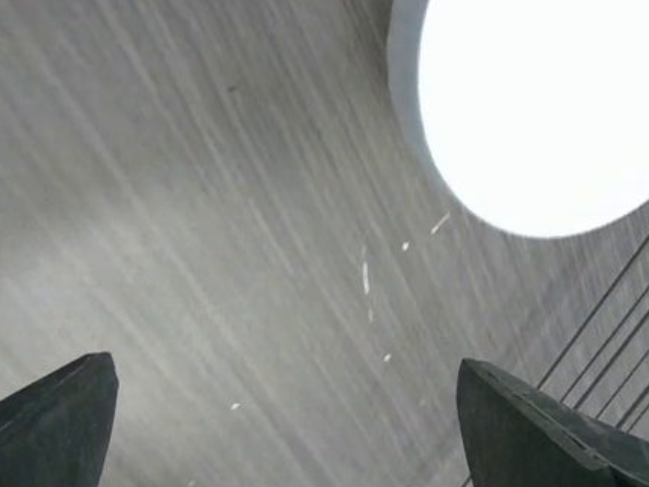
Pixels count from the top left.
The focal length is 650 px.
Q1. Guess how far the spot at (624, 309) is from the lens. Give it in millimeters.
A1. About 341 millimeters from the camera.

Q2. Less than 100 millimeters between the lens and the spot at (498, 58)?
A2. nope

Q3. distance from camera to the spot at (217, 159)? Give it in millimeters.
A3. It's about 240 millimeters away.

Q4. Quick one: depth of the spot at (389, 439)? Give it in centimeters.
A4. Roughly 32.2 centimeters from the viewpoint.

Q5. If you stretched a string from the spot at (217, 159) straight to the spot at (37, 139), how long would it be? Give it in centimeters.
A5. roughly 6.2 centimeters

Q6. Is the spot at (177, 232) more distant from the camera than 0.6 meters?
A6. nope

